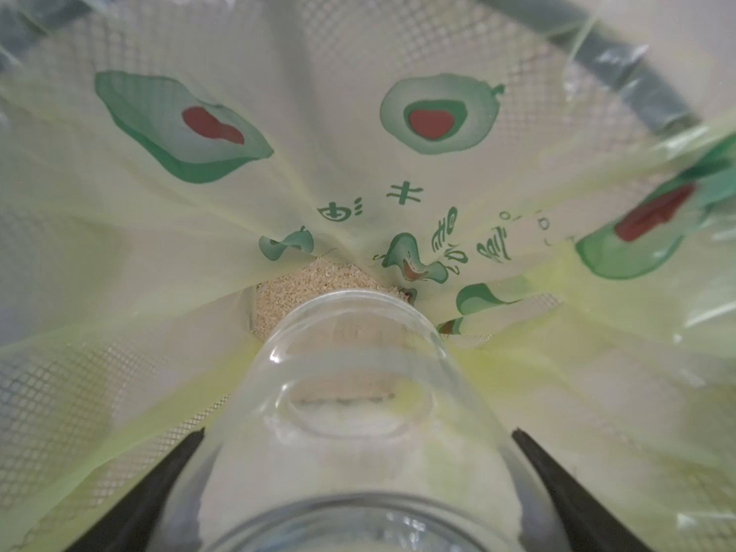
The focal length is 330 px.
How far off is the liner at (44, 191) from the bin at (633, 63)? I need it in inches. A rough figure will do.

6 inches

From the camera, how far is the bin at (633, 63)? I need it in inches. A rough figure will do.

3 inches

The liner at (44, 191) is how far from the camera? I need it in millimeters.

91 millimeters

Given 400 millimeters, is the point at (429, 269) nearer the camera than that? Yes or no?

yes

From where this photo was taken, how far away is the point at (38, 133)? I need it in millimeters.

80 millimeters

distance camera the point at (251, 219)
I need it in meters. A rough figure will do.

0.16 meters

